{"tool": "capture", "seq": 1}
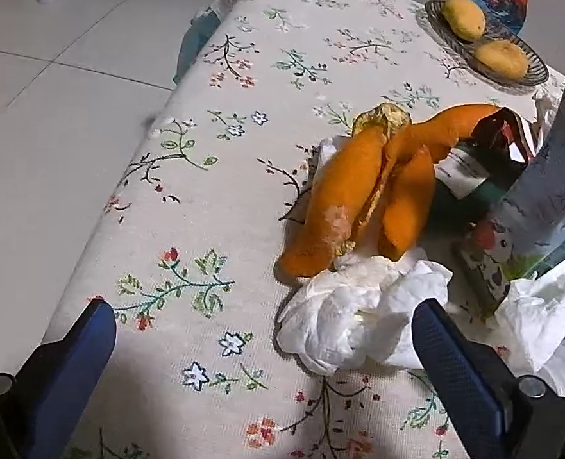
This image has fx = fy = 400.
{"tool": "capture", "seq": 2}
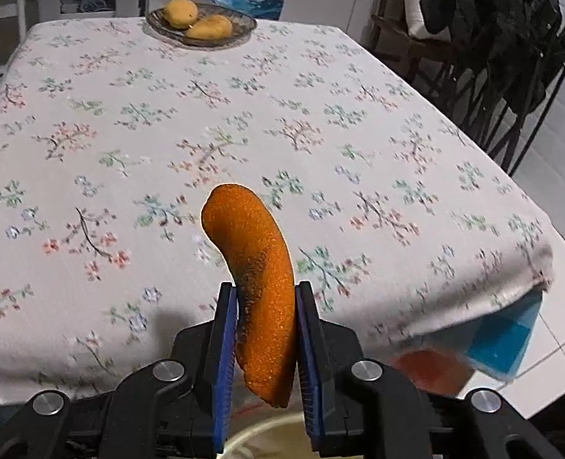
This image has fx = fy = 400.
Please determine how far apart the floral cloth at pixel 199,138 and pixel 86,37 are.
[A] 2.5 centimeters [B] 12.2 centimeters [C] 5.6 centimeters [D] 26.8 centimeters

D

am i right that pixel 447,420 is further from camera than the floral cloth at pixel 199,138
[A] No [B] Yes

A

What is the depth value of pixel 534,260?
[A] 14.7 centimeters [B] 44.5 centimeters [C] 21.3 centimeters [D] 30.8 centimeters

D

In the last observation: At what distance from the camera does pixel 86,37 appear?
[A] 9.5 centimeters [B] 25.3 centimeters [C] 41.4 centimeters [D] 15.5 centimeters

C

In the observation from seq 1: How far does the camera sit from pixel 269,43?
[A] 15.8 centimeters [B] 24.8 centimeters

B

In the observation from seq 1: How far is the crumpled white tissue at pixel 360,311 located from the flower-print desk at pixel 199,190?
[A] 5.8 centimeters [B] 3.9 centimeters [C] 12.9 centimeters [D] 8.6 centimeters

D

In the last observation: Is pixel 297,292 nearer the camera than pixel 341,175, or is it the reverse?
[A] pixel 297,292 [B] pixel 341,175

A

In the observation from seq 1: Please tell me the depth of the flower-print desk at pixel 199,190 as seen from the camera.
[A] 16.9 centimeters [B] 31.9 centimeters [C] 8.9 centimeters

A

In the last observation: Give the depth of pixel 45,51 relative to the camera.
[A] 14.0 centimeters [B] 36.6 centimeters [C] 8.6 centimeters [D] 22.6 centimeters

B

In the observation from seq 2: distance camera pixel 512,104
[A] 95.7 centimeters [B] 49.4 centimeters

A

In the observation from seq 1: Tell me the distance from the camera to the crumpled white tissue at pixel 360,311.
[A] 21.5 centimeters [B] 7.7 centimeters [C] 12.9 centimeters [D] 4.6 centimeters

C

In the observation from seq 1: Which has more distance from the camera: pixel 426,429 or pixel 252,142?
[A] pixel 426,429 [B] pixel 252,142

B

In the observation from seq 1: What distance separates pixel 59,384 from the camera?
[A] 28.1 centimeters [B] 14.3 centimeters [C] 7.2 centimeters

C

